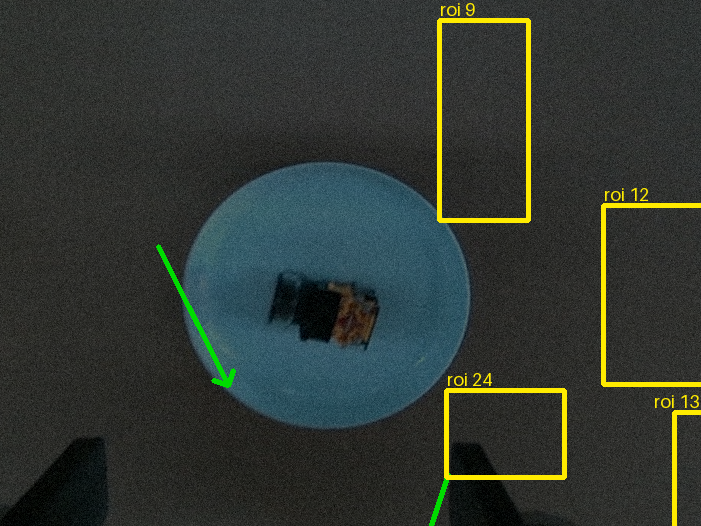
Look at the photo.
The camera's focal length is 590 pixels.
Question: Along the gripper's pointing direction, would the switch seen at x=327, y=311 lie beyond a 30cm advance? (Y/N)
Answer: N

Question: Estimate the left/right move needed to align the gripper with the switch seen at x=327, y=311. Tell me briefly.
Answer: Looks like 1.6cm right.

